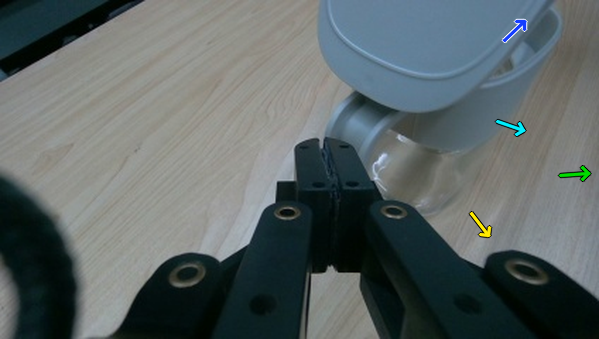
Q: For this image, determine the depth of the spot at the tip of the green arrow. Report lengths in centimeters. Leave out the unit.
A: 19.3
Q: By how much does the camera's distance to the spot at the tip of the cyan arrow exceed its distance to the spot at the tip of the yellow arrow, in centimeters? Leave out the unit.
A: 4.1
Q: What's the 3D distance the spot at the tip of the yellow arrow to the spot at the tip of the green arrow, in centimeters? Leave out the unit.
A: 8.3
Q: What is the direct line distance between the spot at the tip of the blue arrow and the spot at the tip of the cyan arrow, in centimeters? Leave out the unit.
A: 15.0
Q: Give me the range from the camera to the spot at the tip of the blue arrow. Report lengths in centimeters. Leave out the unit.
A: 9.9
